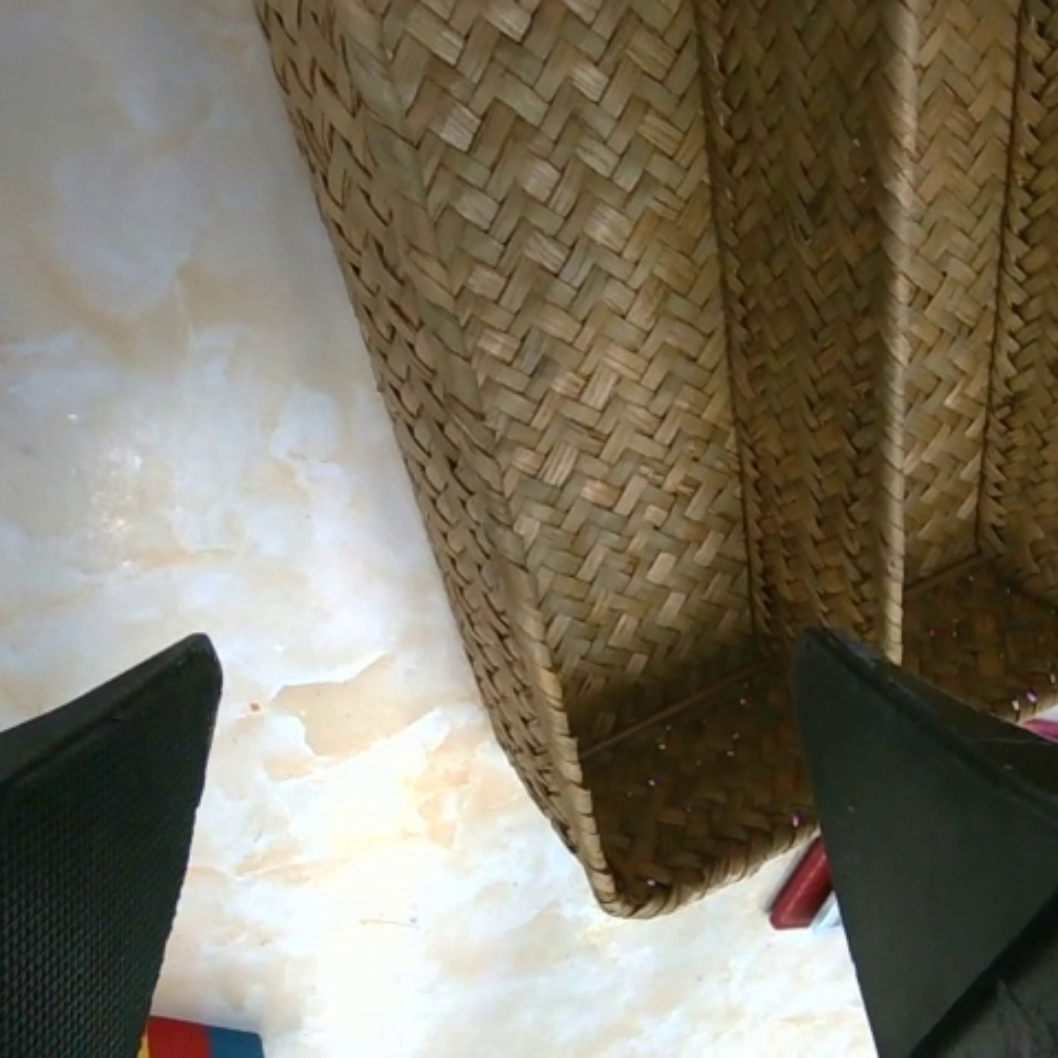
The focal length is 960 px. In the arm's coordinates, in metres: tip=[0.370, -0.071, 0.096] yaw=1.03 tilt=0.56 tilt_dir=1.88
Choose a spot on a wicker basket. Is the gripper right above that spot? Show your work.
Wicker basket: at (876, 314)
Going straight down, the gripper lands at: (377, 472)
Gap right in the picture ≈ 0.082 m
Gap up in the picture ≈ 0.042 m
Picture right, in the arm's axes = (cos(yaw), sin(yaw)) = (cos(1.03), sin(1.03)) = (0.515, 0.857)
Picture up, in the arm's axes = (-sin(yaw), cos(yaw)) = (-0.857, 0.515)
Move = gap right × picture right + gap up × picture up = 0.082 × (0.515, 0.857) + 0.042 × (-0.857, 0.515) = (0.006, 0.092) m
Goal = tip + move = (0.370, -0.071) + (0.006, 0.092) = (0.376, 0.021) m
Distance to move = √(0.006² + 0.092²) = 0.092 m
Lined up (within 0.02 m)? 0.092 ≥ 0.02, so no
